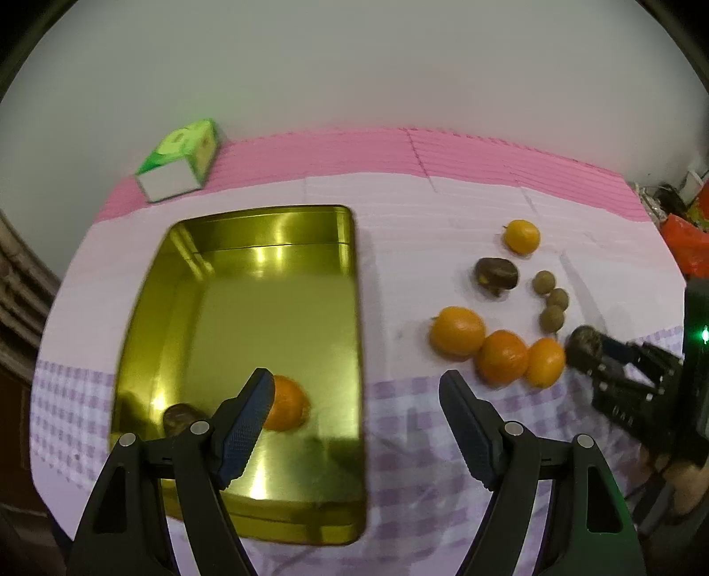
**Question:** distance from camera to the point at [243, 352]?
**Answer:** The point at [243, 352] lies at roughly 7.8 inches from the camera.

**Question:** Say which is nearer to the lens: the point at [473, 118] or the point at [303, 387].
**Answer:** Of the point at [473, 118] and the point at [303, 387], the shallower in depth is the point at [303, 387].

**Question:** distance the point at [211, 156] and the point at [243, 352]
**Answer:** The real-world distance between the point at [211, 156] and the point at [243, 352] is approximately 12.9 inches.

